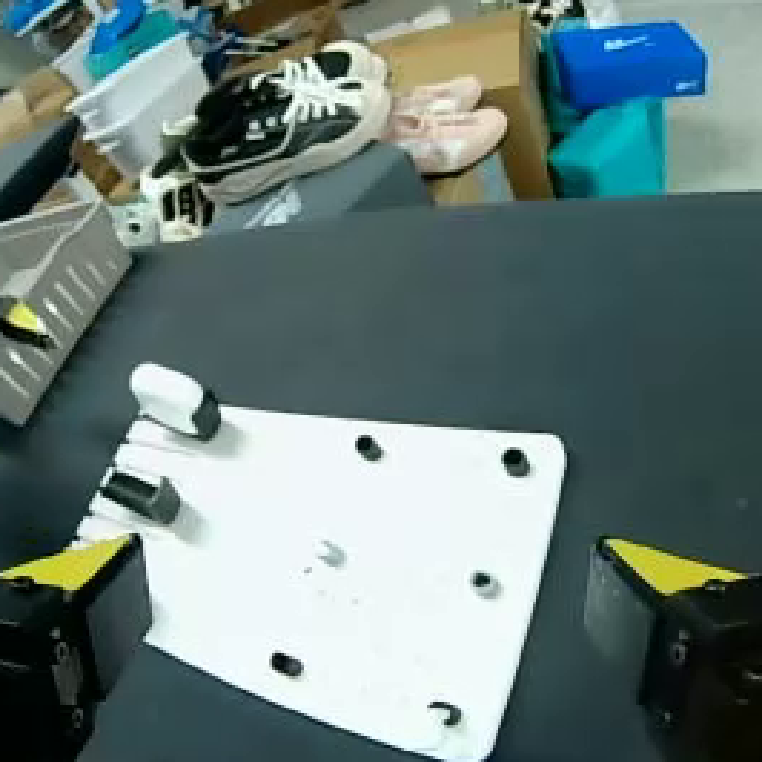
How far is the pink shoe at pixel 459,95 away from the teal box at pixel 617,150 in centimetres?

38.6 cm or so.

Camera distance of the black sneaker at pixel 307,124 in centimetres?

77.5 cm.

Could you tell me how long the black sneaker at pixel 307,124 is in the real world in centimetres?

Roughly 29.3 cm at its longest.

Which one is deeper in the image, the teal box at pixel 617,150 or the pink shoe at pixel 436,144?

The teal box is the more distant one.

